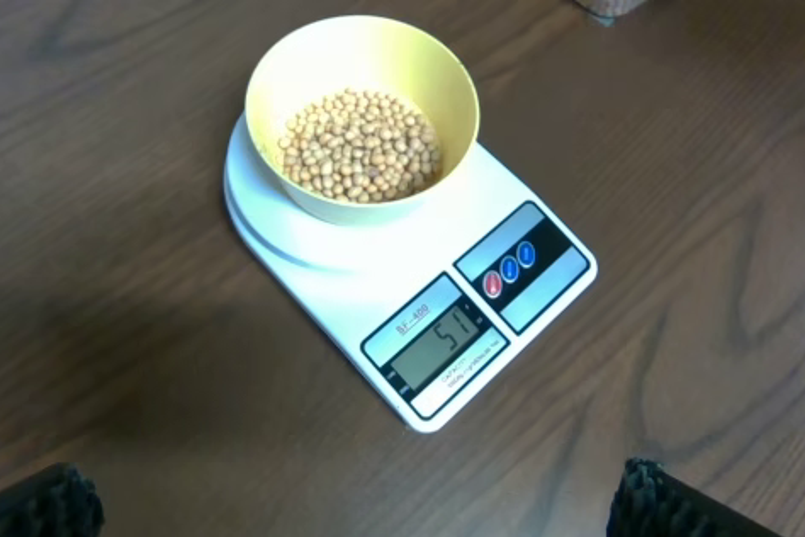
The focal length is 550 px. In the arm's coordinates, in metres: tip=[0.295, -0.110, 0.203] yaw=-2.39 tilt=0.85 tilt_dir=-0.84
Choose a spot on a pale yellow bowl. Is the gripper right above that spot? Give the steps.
Pale yellow bowl: at (360, 51)
Spot straight below the gripper: (349, 522)
Offset right in the picture ≈ 0.003 m
Offset up in the picture ≈ 0.248 m
Picture right, in the arm's axes = (cos(yaw), sin(yaw)) = (cos(-2.39), sin(-2.39)) = (-0.731, -0.683)
Picture up, in the arm's axes = (-sin(yaw), cos(yaw)) = (0.683, -0.731)
Move = offset right * picture right + offset up * picture up = 0.003 * (-0.731, -0.683) + 0.248 * (0.683, -0.731) = (0.167, -0.183) m
Target = tip + move = (0.295, -0.110) + (0.167, -0.183) = (0.462, -0.293) m
Length of the move = sqrt(0.167^2 + (-0.183)^2) = 0.248 m
Lined up (within 0.02 m)? 0.248 >= 0.02, so no
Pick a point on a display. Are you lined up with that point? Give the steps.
Display: at (447, 337)
Spot straight below the gripper: (349, 522)
Offset right in the picture ≈ 0.053 m
Offset up in the picture ≈ 0.096 m
Picture right, in the arm's axes = (cos(yaw), sin(yaw)) = (cos(-2.39), sin(-2.39)) = (-0.731, -0.683)
Picture up, in the arm's axes = (-sin(yaw), cos(yaw)) = (0.683, -0.731)
Move = offset right * picture right + offset up * picture up = 0.053 * (-0.731, -0.683) + 0.096 * (0.683, -0.731) = (0.027, -0.106) m
Target = tip + move = (0.295, -0.110) + (0.027, -0.106) = (0.322, -0.216) m
Length of the move = sqrt(0.027^2 + (-0.106)^2) = 0.109 m
Lined up (within 0.02 m)? 0.109 >= 0.02, so no
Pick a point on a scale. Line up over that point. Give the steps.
Scale: at (432, 291)
Spot straight below the gripper: (349, 522)
Offset right in the picture ≈ 0.045 m
Offset up in the picture ≈ 0.121 m
Picture right, in the arm's axes = (cos(yaw), sin(yaw)) = (cos(-2.39), sin(-2.39)) = (-0.731, -0.683)
Picture up, in the arm's axes = (-sin(yaw), cos(yaw)) = (0.683, -0.731)
Move = offset right * picture right + offset up * picture up = 0.045 * (-0.731, -0.683) + 0.121 * (0.683, -0.731) = (0.050, -0.119) m
Target = tip + move = (0.295, -0.110) + (0.050, -0.119) = (0.345, -0.229) m
Length of the move = sqrt(0.050^2 + (-0.119)^2) = 0.129 m
Already lined up (within 0.02 m)? 0.129 >= 0.02, so no
